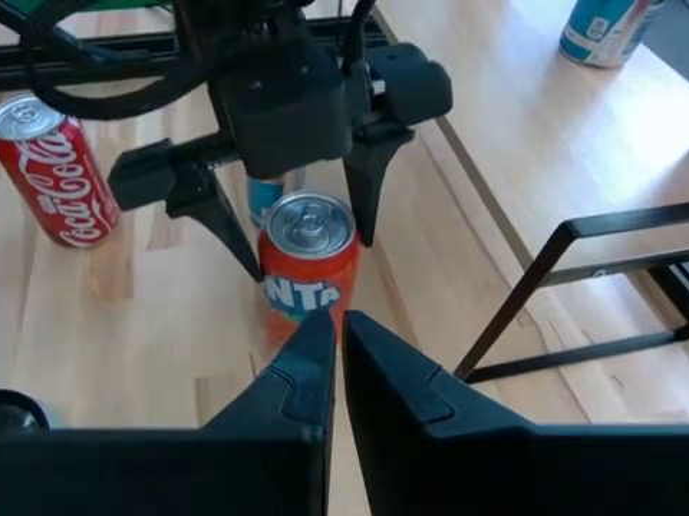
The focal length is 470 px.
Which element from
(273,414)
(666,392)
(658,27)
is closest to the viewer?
(273,414)

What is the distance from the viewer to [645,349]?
0.391 m

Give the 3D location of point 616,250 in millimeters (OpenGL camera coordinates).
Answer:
(132, 4, -238)

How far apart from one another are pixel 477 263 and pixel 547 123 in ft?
0.475

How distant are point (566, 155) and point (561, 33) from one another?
5.28 inches

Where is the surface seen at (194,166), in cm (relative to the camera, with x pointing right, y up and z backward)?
(-7.8, 4.7, -23.6)

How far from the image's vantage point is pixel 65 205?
353mm

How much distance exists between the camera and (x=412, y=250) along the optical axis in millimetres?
432

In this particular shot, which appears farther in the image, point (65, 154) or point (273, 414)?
point (65, 154)

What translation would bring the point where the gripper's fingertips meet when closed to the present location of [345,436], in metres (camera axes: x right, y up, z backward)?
(-0.001, -0.108, -0.219)

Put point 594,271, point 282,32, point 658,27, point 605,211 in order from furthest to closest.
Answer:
point 658,27 > point 605,211 > point 594,271 > point 282,32

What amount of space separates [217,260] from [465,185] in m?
0.261

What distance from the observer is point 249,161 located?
7.48 inches

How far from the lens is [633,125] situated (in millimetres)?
326

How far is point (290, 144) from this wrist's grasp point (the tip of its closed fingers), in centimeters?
10.4

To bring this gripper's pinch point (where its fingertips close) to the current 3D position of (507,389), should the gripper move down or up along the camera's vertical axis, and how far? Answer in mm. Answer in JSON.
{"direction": "down", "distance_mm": 81}

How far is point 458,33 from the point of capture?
386 millimetres

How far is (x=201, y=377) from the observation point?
1.121 ft

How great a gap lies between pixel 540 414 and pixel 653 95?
0.799ft

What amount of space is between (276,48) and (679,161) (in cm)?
26.1

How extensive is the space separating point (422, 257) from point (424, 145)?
0.156m

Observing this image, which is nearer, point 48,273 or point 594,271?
point 594,271

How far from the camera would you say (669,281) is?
0.426 meters

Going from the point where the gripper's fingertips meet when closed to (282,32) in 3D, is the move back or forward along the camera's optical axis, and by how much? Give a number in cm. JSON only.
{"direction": "forward", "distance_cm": 10.0}

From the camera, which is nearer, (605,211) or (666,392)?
(605,211)

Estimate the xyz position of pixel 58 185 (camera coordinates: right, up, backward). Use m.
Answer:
(-0.219, 0.056, -0.337)

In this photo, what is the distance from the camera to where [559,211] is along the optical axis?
0.896ft
